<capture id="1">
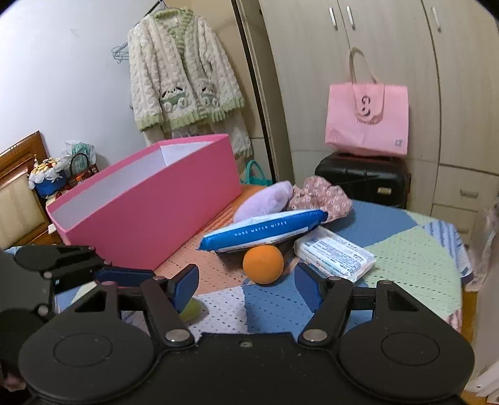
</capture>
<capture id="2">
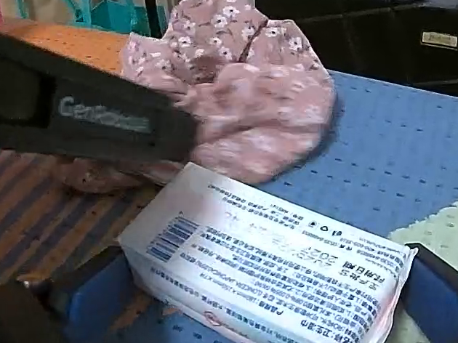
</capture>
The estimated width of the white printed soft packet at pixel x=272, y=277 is 40 mm.
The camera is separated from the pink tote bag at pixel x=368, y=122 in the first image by 687 mm.
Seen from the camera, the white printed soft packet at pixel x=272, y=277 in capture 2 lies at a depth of 130 mm.
